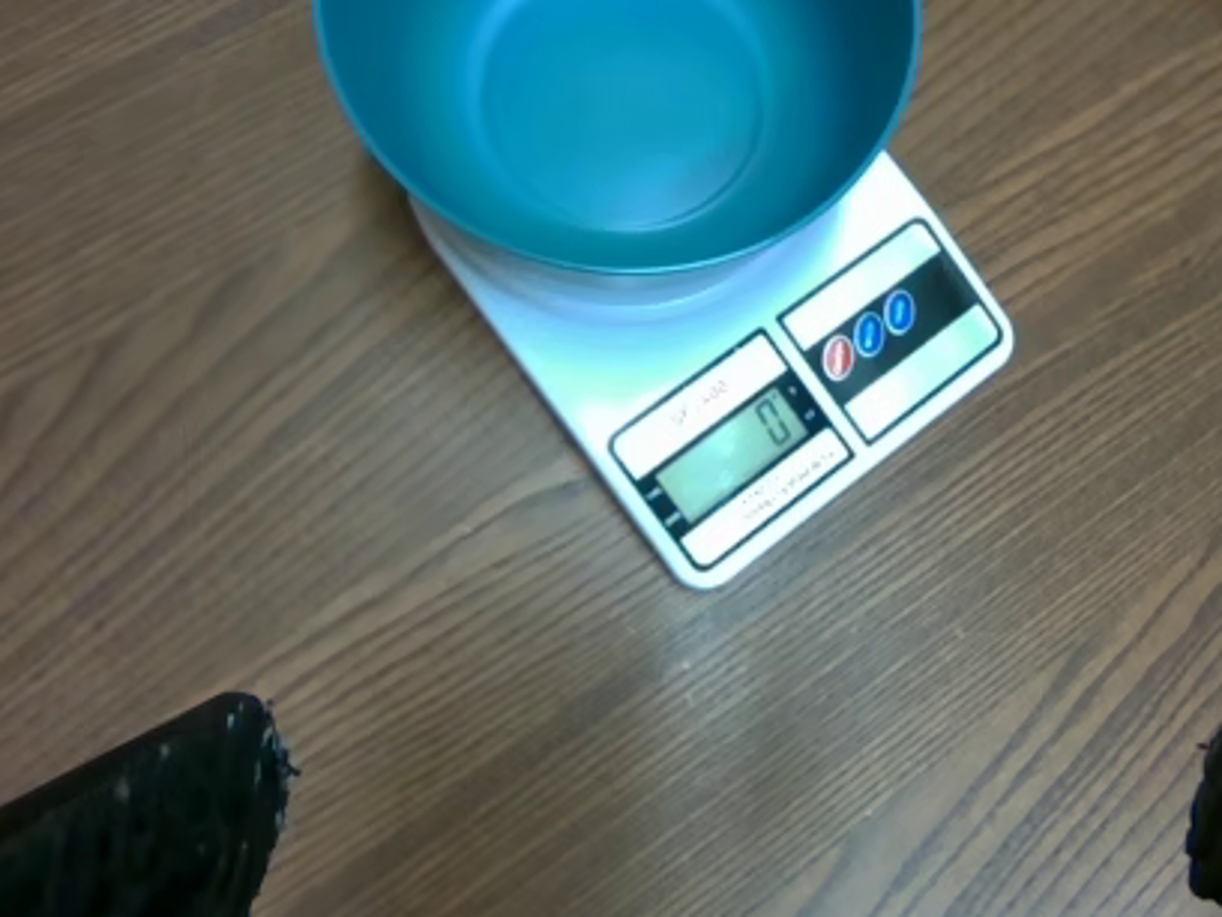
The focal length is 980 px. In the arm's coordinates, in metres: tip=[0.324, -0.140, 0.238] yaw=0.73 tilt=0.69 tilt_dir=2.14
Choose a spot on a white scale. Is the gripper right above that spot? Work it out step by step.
White scale: at (738, 379)
Going straight down, the gripper lands at: (659, 666)
Error right in the picture ≈ 0.022 m
Error up in the picture ≈ 0.095 m
Picture right, in the arm's axes = (cos(yaw), sin(yaw)) = (cos(0.73), sin(0.73)) = (0.745, 0.667)
Picture up, in the arm's axes = (-sin(yaw), cos(yaw)) = (-0.667, 0.745)
Move = error right × picture right + error up × picture up = 0.022 × (0.745, 0.667) + 0.095 × (-0.667, 0.745) = (-0.047, 0.085) m
New position = tip + move = (0.324, -0.140) + (-0.047, 0.085) = (0.277, -0.055) m
Distance to move = √((-0.047)² + 0.085²) = 0.097 m
Lined up (within 0.02 m)? 0.097 ≥ 0.02, so no
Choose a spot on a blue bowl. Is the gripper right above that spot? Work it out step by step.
Blue bowl: at (618, 31)
Going straight down, the gripper lands at: (659, 666)
Error right in the picture ≈ -0.023 m
Error up in the picture ≈ 0.208 m
Picture right, in the arm's axes = (cos(yaw), sin(yaw)) = (cos(0.73), sin(0.73)) = (0.745, 0.667)
Picture up, in the arm's axes = (-sin(yaw), cos(yaw)) = (-0.667, 0.745)
Move = error right × picture right + error up × picture up = -0.023 × (0.745, 0.667) + 0.208 × (-0.667, 0.745) = (-0.156, 0.140) m
New position = tip + move = (0.324, -0.140) + (-0.156, 0.140) = (0.168, 0.000) m
Distance to move = √((-0.156)² + 0.140²) = 0.210 m
Lined up (within 0.02 m)? 0.210 ≥ 0.02, so no
